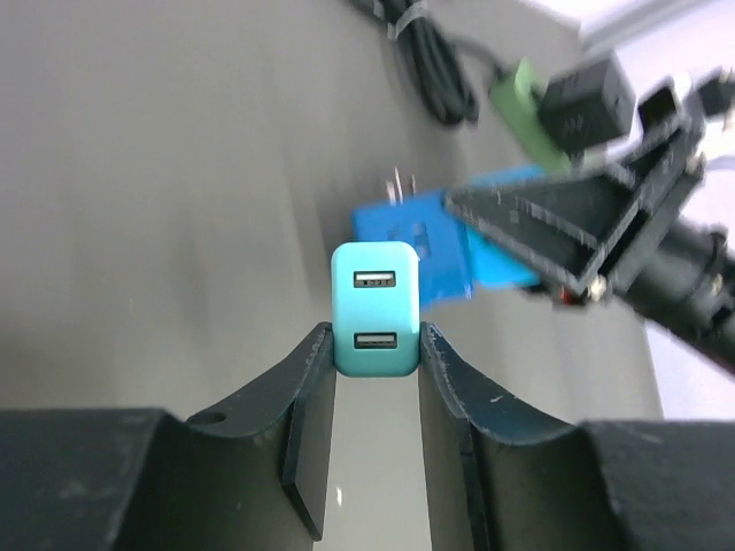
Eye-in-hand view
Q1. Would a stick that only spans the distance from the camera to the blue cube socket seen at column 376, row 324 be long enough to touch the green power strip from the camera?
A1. no

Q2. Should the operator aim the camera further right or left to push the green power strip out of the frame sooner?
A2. left

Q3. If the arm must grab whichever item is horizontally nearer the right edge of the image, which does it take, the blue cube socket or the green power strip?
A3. the green power strip

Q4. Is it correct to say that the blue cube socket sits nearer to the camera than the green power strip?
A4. yes

